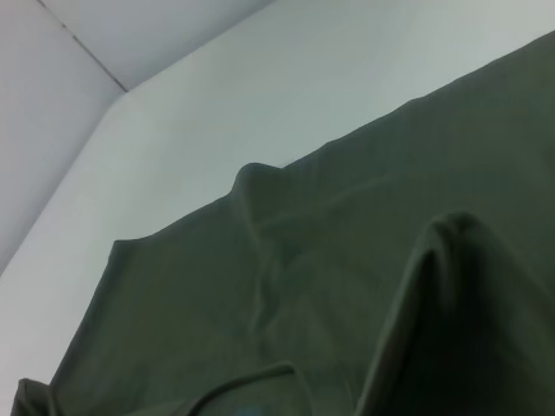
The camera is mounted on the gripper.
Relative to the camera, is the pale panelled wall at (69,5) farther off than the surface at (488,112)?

Yes.

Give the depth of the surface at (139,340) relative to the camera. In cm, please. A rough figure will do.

63cm.

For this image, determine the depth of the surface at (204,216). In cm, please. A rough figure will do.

71cm.

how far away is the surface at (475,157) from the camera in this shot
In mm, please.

497mm.

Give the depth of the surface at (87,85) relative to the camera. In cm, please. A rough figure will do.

121cm.

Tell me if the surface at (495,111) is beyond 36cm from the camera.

Yes.

